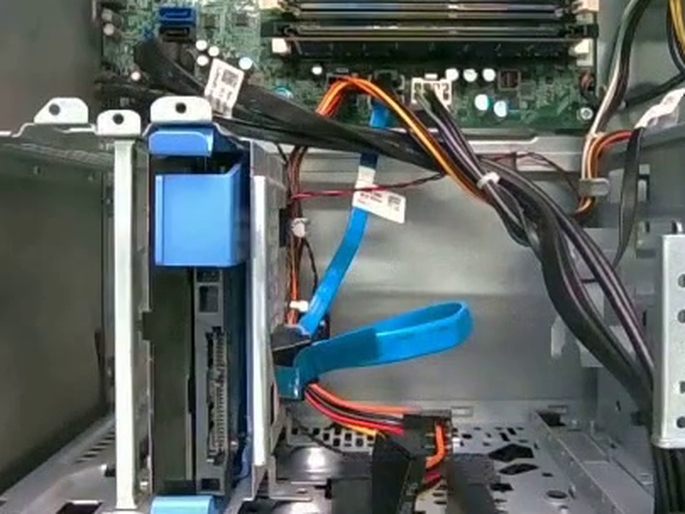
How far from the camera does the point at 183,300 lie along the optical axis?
0.198 m

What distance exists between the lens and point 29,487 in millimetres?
220

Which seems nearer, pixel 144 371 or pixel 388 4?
pixel 144 371

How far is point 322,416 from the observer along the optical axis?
1.043 ft

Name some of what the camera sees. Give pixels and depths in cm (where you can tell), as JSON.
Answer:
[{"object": "looped blue cable", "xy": [381, 332]}, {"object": "orange cable", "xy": [356, 404]}, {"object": "black connector", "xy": [406, 459]}, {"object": "disk", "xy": [208, 388], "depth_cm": 20.1}]

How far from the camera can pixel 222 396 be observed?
0.666 ft

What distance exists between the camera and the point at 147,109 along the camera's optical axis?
0.289m

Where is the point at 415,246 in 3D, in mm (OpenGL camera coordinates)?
(38, 6, -348)

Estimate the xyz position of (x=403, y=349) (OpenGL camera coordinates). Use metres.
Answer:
(0.015, -0.022, -0.162)

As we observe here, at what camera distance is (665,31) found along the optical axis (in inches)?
12.91

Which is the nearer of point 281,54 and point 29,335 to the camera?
point 29,335

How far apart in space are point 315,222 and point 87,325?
0.395ft

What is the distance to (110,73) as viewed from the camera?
1.044ft

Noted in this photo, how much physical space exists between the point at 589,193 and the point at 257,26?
17.7 cm

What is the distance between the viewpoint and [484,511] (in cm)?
12.5

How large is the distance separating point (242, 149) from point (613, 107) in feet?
0.655

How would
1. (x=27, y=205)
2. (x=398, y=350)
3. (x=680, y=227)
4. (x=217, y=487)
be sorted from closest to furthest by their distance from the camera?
(x=398, y=350)
(x=217, y=487)
(x=680, y=227)
(x=27, y=205)
